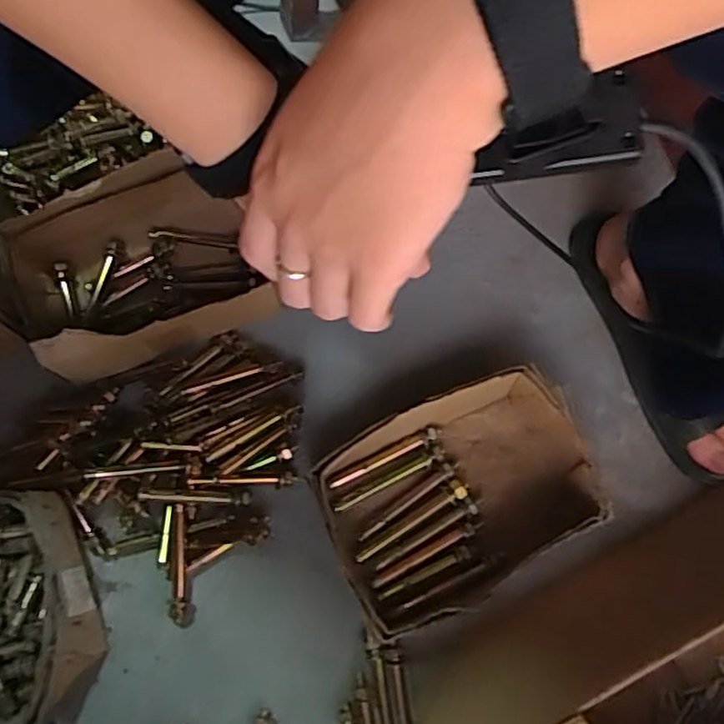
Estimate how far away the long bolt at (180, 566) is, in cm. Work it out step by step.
Edges: (182, 503), (182, 628)
True size ≈ 10.9 cm
Apparent size = 628 - 503 = 125 px
Focal length ≈ 650 px
Depth = focal length × true size / apparent size = 650 × 10.9 / 125 = 56.7 cm
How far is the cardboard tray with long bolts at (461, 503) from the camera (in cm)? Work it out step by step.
Edges: (336, 556), (586, 447)
True size ≈ 24.0 cm
Apparent size = √((586 - 336)² + (556 - 447)²) = 273 px
Depth = focal length × true size / apparent size = 650 × 24.0 / 273 = 57.1 cm
